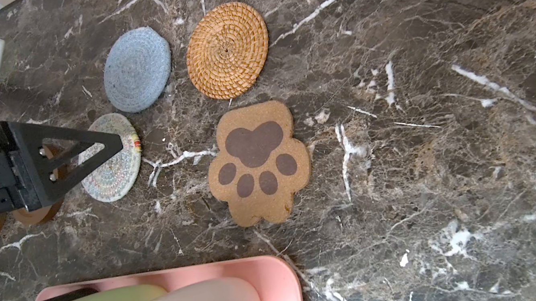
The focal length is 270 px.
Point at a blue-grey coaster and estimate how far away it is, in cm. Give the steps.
Position in the image: (138, 64)
Opposite edges: (123, 110), (150, 28)
Apparent size = sqrt((150 - 123)^2 + (110 - 28)^2) = 86 px
Actual size ≈ 10.5 cm
Distance from the camera = focal length * actual size / apparent size = 270 * 10.5 / 86 = 33.0 cm
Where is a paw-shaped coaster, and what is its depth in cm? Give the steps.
Position in the image: (261, 166)
Opposite edges: (243, 107), (271, 222)
Apparent size = sqrt((271 - 243)^2 + (222 - 107)^2) = 118 px
Actual size ≈ 11.9 cm
Distance from the camera = focal length * actual size / apparent size = 270 * 11.9 / 118 = 27.2 cm
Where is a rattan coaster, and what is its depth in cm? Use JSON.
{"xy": [229, 37], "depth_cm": 31.1}
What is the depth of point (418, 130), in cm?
24.5
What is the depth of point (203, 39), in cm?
32.2
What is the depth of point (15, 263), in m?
0.40
